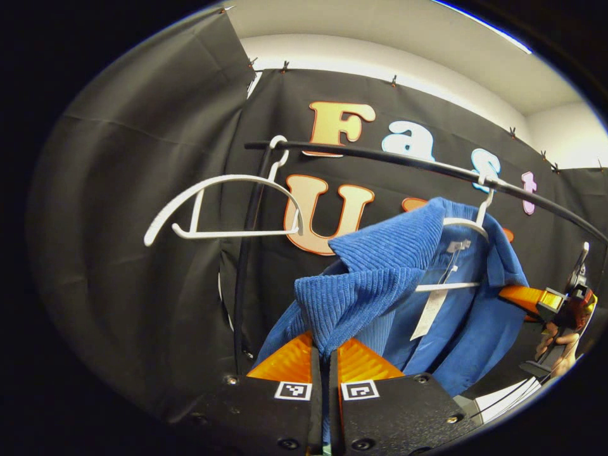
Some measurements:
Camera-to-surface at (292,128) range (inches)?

About 30.4 inches.

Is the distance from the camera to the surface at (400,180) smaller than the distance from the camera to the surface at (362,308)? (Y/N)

N.

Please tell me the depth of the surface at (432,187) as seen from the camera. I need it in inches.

About 25.9 inches.

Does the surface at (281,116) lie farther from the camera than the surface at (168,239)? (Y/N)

Y.

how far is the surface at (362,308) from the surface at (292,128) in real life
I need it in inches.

About 33.8 inches.

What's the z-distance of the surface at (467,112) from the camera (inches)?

About 23.4 inches.

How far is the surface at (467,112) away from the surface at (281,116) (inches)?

About 36.6 inches.

